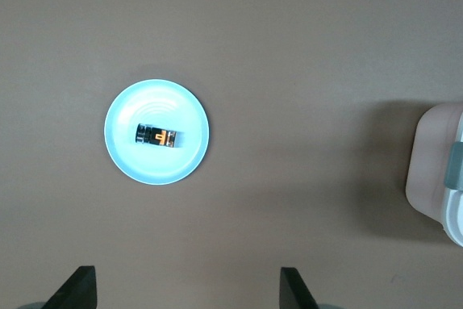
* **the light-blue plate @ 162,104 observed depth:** 22 inches
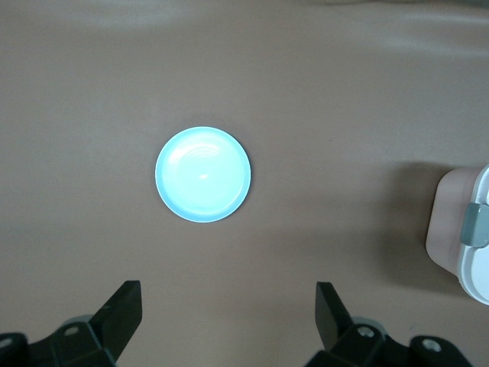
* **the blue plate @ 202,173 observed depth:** 23 inches
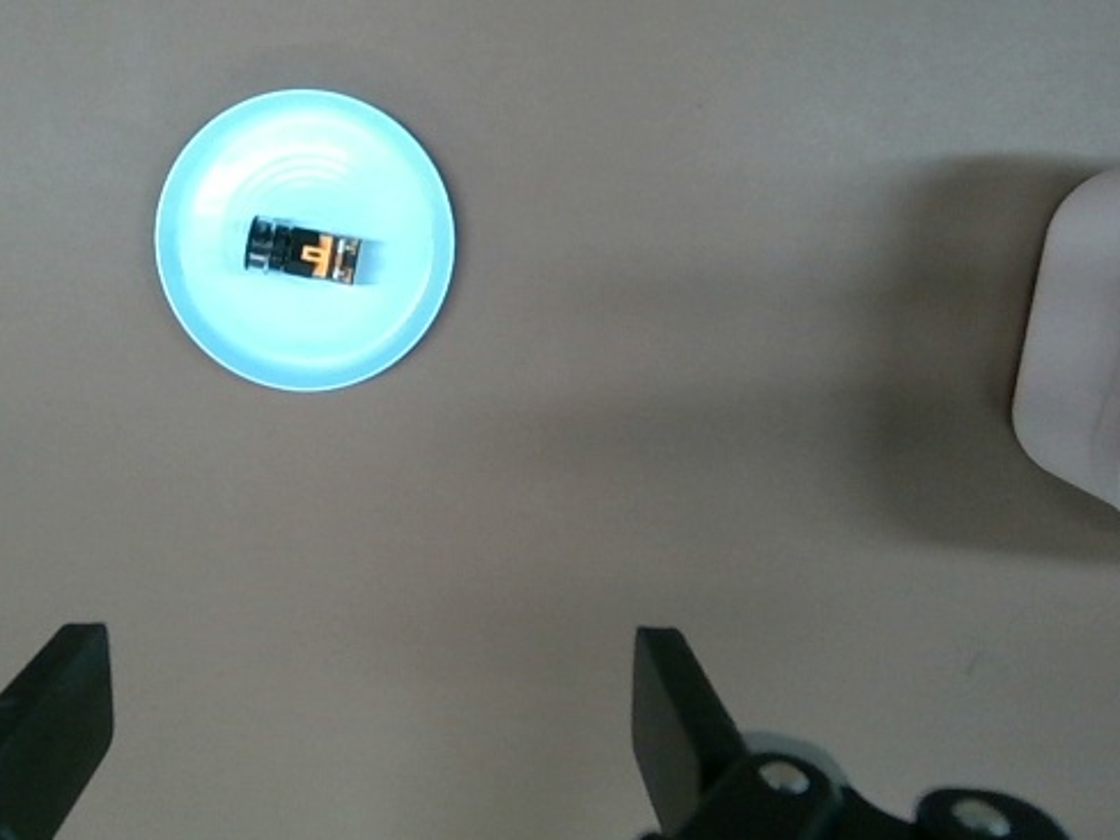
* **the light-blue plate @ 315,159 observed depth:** 22 inches
